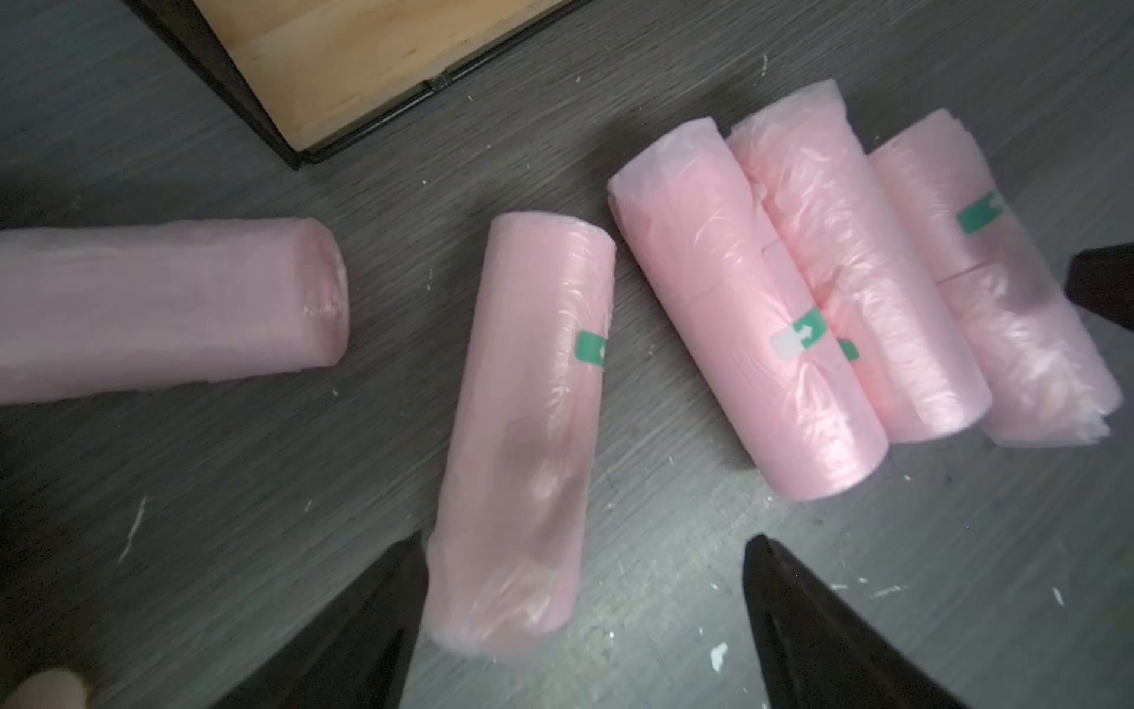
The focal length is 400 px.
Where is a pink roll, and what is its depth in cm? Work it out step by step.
Position in the image: (722, 274)
Opposite edges: (651, 146), (843, 489)
Apparent span = √((843 − 651)² + (489 − 146)²) = 393 px
Actual span ≈ 13.9 cm
Depth = focal length × actual span / apparent span = 400 × 13.9 / 393 = 14.1 cm
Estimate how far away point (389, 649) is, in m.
0.078
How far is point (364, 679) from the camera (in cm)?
6.9
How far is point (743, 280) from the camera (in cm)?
14.3
